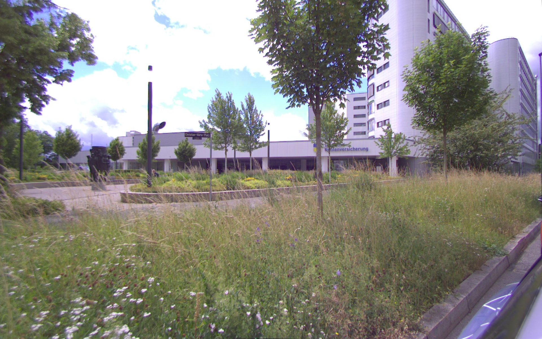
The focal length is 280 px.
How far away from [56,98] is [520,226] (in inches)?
629

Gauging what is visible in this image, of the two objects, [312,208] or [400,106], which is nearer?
[312,208]

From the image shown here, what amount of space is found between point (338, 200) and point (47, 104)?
12169 millimetres

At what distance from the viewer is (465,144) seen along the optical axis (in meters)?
17.9

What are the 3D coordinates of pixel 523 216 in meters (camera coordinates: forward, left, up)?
(7.06, -6.44, -1.23)

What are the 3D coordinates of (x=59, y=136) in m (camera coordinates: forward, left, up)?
(30.77, 22.83, 3.16)

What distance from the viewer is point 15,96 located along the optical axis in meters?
9.89

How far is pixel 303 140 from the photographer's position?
4386 cm

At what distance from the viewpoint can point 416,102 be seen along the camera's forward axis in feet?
40.1

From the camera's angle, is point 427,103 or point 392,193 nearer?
point 392,193

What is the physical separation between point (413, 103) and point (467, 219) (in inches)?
301

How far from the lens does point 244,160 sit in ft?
193

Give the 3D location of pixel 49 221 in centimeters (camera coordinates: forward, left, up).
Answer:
(551, 428, -104)

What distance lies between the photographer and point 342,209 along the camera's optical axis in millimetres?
6535

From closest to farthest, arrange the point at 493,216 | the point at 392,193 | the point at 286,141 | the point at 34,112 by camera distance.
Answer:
1. the point at 493,216
2. the point at 392,193
3. the point at 34,112
4. the point at 286,141

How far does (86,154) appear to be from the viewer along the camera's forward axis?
2233 centimetres

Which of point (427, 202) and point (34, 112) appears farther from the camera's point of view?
point (34, 112)

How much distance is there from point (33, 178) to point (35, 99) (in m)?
17.6

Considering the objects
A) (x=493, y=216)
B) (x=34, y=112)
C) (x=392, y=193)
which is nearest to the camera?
(x=493, y=216)

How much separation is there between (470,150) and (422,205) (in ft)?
49.0

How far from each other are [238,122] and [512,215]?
16.3 meters

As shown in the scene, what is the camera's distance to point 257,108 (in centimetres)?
2279

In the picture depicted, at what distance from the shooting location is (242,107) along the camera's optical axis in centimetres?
2304
